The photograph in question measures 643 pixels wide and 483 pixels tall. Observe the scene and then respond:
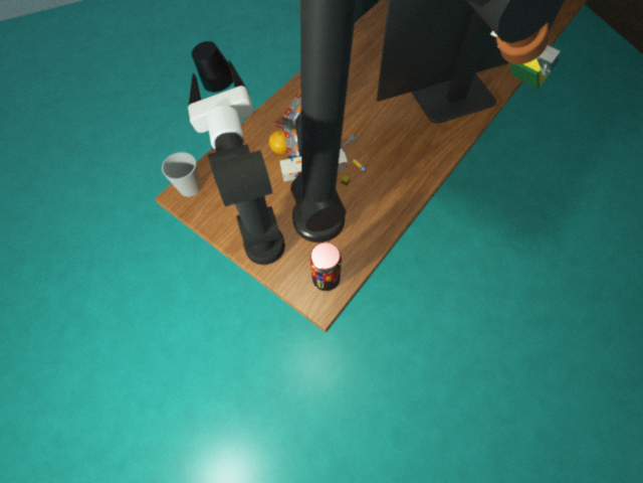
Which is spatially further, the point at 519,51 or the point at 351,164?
the point at 351,164

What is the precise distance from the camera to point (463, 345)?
163.5 cm

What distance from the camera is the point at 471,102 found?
124.5cm

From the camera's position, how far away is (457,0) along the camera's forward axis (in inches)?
38.32

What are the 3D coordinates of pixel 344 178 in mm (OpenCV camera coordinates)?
(61, -169, 1116)

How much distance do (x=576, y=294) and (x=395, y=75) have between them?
1247 millimetres

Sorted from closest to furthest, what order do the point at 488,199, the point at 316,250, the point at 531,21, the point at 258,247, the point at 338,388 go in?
1. the point at 531,21
2. the point at 316,250
3. the point at 258,247
4. the point at 338,388
5. the point at 488,199

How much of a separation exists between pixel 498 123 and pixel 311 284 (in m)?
1.668

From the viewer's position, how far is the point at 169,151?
2.129 m

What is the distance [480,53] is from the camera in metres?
1.113

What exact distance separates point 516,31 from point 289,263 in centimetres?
66.1

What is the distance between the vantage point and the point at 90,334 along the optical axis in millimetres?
1692

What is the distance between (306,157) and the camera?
2.675 ft

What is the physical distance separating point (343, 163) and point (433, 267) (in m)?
0.857

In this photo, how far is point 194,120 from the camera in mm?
916

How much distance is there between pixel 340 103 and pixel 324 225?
0.356 metres

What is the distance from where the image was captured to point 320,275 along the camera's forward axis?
89.9 centimetres

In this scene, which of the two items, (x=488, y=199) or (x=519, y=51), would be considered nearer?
(x=519, y=51)

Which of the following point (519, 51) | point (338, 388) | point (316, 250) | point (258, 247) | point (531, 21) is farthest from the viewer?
point (338, 388)

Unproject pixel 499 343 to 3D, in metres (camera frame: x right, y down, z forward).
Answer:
(0.704, 0.402, 1.636)

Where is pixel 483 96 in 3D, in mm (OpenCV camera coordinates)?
(491, -440, 1255)

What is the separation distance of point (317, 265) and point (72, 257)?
1.480m
